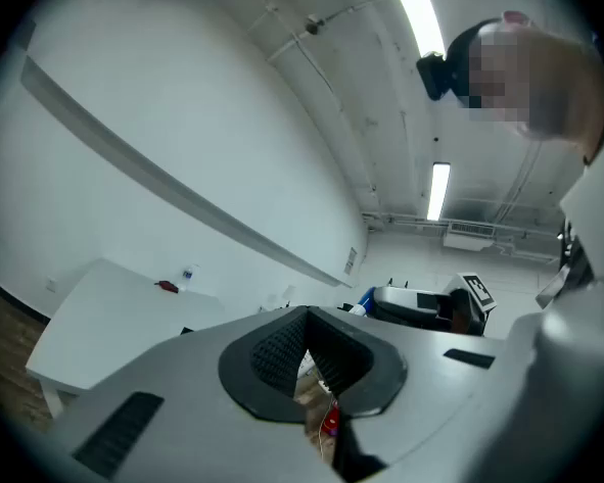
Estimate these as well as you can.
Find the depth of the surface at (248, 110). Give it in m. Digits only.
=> 0.86
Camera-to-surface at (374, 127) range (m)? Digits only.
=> 1.37
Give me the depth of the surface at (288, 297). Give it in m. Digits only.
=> 1.45
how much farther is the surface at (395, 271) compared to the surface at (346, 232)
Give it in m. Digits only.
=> 0.37
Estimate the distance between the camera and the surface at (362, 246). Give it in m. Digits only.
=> 3.02
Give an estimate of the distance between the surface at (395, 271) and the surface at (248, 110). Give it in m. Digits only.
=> 3.27
